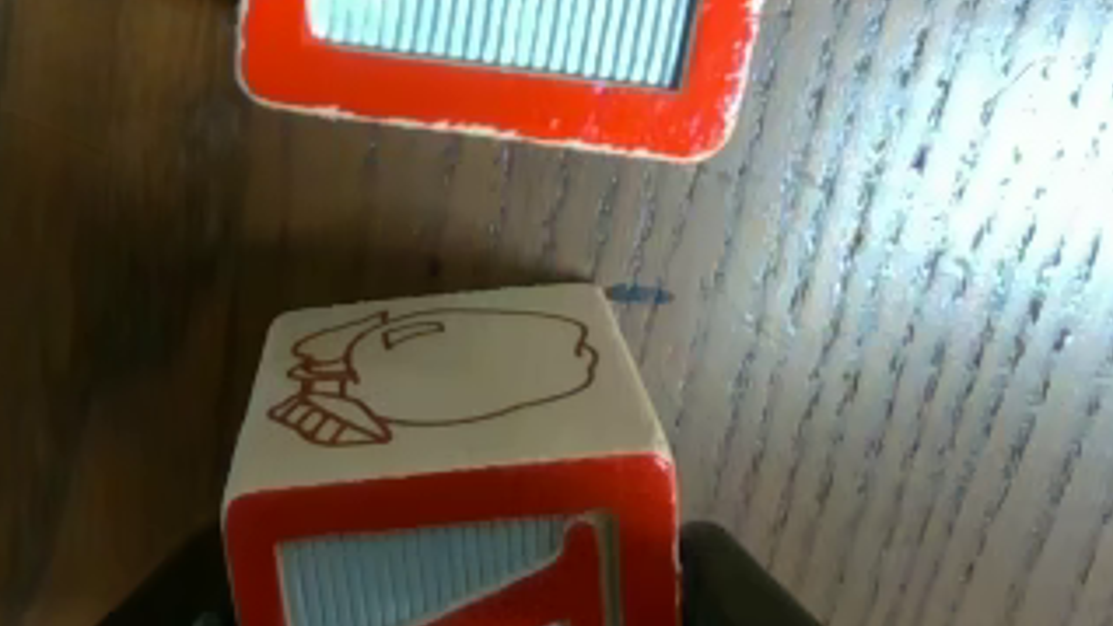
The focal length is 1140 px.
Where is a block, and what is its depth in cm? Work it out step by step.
Location: (456, 480)
Edge pixels: (229, 553), (673, 542)
Size in pixels = √((673 - 229)² + (553 - 542)²) = 444 px
Real size ≈ 3.0 cm
Distance from the camera = focal length × real size / size in pixels = 1140 × 3.0 / 444 = 7.7 cm
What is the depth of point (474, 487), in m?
0.08
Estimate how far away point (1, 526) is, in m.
0.11
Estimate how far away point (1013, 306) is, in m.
0.10
